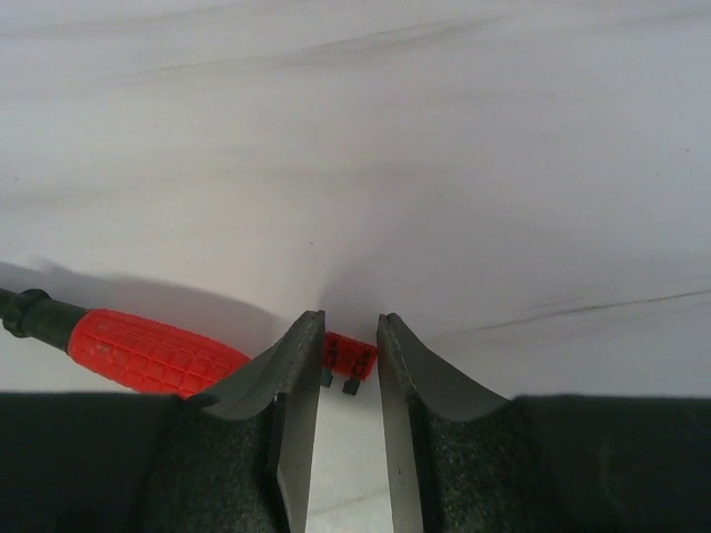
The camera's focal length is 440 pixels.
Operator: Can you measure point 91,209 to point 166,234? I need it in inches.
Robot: 1.1
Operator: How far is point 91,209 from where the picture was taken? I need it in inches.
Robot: 5.8
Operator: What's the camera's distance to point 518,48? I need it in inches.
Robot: 5.8
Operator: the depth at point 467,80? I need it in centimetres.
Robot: 14.8
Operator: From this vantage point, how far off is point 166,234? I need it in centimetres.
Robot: 14.8
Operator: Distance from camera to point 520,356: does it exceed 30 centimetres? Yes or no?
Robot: no
